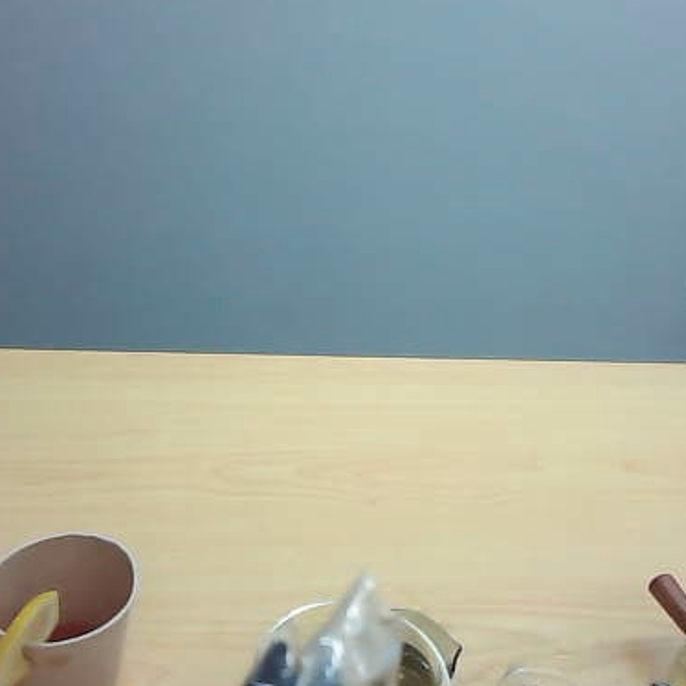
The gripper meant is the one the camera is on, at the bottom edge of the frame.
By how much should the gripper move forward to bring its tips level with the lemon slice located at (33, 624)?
Still 0.204 meters.
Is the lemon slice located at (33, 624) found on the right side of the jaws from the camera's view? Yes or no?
No.
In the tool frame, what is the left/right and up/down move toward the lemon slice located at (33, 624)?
Shift 0.148 meters left and 0.216 meters down.
